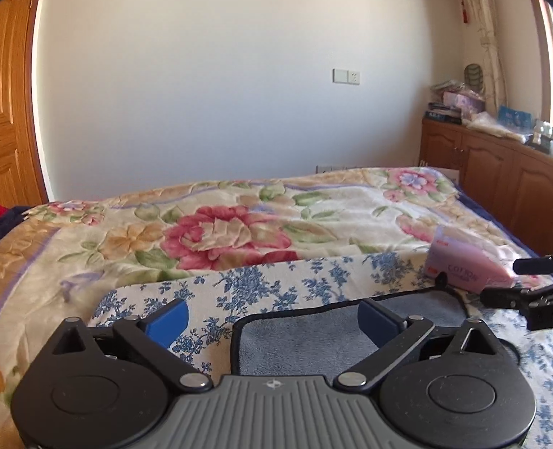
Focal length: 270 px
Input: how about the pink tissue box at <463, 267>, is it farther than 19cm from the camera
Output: yes
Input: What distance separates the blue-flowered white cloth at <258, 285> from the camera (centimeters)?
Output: Depth: 36cm.
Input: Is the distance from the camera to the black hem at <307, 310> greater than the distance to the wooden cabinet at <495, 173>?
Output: no
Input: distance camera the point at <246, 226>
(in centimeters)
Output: Estimated at 57cm.
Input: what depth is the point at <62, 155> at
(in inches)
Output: Roughly 48in from the viewpoint.
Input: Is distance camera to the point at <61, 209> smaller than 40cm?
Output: no
